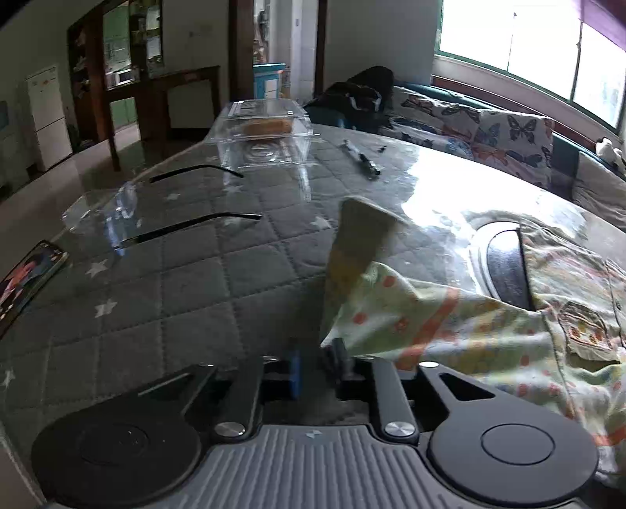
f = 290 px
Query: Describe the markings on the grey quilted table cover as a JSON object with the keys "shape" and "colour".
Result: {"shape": "star", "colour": "white"}
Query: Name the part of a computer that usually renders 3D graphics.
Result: The graphics card (GPU)
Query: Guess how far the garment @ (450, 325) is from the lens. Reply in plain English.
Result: Around 0.189 metres.
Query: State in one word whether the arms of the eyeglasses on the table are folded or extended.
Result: Extended
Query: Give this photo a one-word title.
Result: Tabletop
